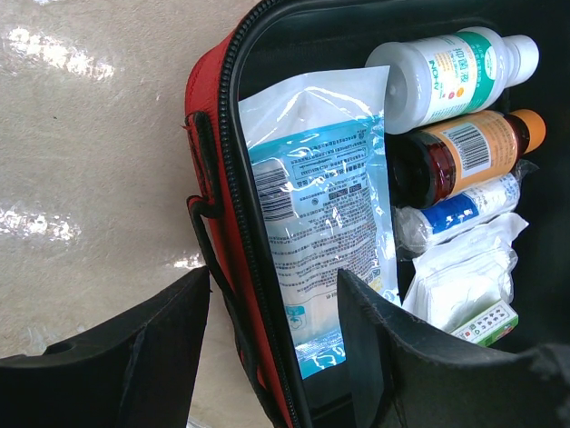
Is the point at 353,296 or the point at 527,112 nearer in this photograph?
the point at 353,296

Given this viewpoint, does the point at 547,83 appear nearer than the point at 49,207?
No

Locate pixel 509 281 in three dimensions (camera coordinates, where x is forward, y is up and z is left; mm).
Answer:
(246, -48, -160)

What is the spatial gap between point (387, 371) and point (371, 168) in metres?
0.136

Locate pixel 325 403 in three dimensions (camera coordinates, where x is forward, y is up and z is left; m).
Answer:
(0.248, -0.135, -0.029)

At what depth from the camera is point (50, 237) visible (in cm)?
16.9

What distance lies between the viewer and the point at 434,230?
0.206m

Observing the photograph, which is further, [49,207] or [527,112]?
[527,112]

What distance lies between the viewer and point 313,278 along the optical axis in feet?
0.653

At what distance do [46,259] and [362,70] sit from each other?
179 millimetres

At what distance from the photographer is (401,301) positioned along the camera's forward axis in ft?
0.775

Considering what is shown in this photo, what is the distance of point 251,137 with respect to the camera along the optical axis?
16.7cm

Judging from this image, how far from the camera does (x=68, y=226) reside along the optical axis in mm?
171

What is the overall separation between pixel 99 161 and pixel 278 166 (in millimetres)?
86

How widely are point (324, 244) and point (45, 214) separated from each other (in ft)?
0.453

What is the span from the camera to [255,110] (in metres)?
0.162

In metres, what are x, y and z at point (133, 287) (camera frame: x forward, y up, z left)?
(0.189, -0.039, 0.080)

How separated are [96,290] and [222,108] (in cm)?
13.4

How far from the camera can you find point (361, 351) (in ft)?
0.327

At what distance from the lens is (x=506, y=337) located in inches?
10.59

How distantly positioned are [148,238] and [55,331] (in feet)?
0.213

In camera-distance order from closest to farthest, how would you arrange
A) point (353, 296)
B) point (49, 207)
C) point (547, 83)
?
point (353, 296) < point (49, 207) < point (547, 83)

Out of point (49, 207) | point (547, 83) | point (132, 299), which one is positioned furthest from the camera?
point (547, 83)
